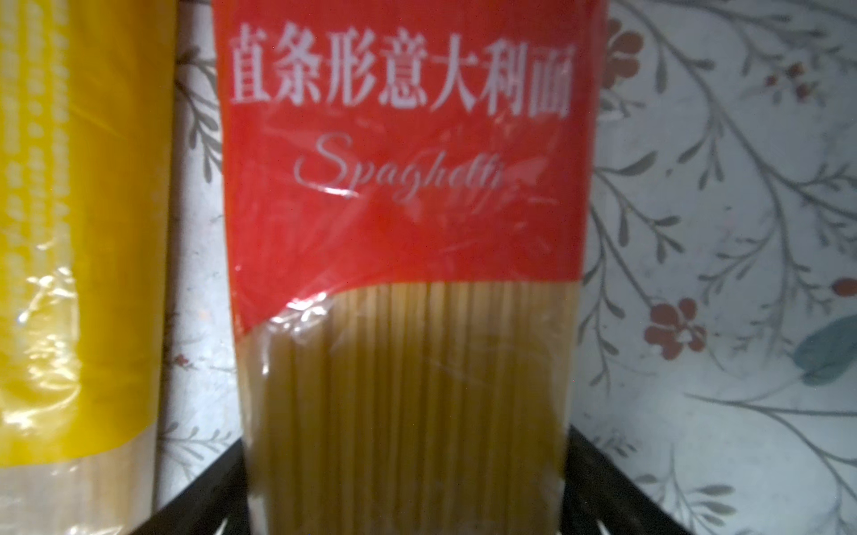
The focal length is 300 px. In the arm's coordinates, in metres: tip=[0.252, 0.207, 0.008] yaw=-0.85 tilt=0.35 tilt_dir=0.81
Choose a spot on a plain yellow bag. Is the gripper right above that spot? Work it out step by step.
Plain yellow bag: pixel (85, 52)
Spot straight below the gripper: (410, 431)
Gap right in the image ~ -0.063 m
Gap up in the image ~ 0.093 m
Image right, in the arm's axes = (cos(yaw), sin(yaw)) = (cos(-0.85), sin(-0.85)) = (0.660, -0.751)
Image up, in the arm's axes = (-sin(yaw), cos(yaw)) = (0.751, 0.660)
Move = gap right * image right + gap up * image up = -0.063 * (0.660, -0.751) + 0.093 * (0.751, 0.660) = (0.028, 0.109) m
Target = tip + move = (0.252, 0.207) + (0.028, 0.109) = (0.280, 0.316) m
Distance to move = sqrt(0.028**2 + 0.109**2) = 0.113 m
Lined up (within 0.02 m)? 0.113 >= 0.02, so no
